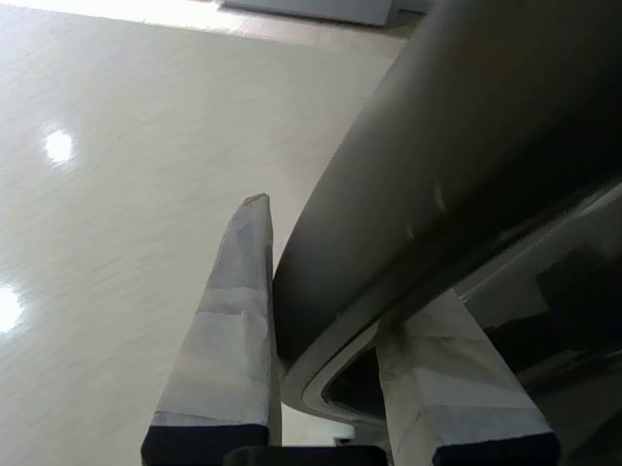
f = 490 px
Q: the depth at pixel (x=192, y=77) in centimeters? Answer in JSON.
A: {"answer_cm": 44.1}
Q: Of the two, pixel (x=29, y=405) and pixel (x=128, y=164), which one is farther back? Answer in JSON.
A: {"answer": "pixel (x=128, y=164)"}
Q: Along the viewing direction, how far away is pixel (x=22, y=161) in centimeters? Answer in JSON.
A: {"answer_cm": 36.9}
